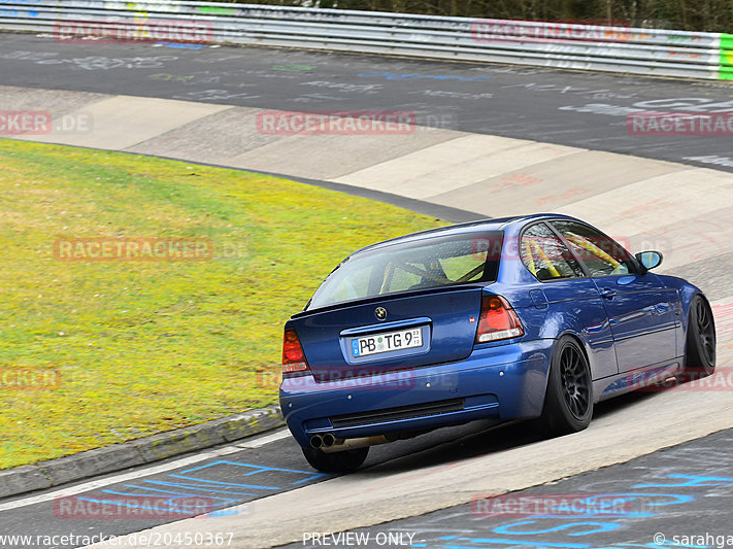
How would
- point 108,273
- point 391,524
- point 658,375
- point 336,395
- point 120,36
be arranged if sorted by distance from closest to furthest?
point 391,524 < point 336,395 < point 658,375 < point 108,273 < point 120,36

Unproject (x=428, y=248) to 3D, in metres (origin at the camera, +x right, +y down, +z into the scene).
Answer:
(0.40, -0.17, 15.09)

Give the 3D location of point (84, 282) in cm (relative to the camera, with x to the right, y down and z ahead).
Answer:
(-321, 9, 2629)

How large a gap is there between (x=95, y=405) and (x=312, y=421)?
405 cm

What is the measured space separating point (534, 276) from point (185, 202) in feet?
65.9

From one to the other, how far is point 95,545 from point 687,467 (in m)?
3.06

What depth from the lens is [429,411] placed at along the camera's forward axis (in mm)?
13603

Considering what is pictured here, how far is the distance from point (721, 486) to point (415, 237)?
200 inches

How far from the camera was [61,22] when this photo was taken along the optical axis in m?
69.7

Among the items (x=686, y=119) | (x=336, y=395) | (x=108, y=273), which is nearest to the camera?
(x=336, y=395)

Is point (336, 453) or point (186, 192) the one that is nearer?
point (336, 453)

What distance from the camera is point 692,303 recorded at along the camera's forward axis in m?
17.5

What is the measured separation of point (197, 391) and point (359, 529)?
749cm

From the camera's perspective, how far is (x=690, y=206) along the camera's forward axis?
3142cm

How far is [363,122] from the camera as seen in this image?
4547 cm

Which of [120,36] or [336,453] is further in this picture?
[120,36]

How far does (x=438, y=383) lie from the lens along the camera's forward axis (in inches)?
532

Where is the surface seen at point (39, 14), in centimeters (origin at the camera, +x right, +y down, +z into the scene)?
(-989, -786, 7009)

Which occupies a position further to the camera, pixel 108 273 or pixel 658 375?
pixel 108 273

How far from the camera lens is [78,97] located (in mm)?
52479

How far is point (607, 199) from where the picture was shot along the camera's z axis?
3282 cm

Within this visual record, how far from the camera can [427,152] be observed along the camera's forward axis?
4082 centimetres

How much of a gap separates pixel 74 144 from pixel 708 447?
35009 millimetres
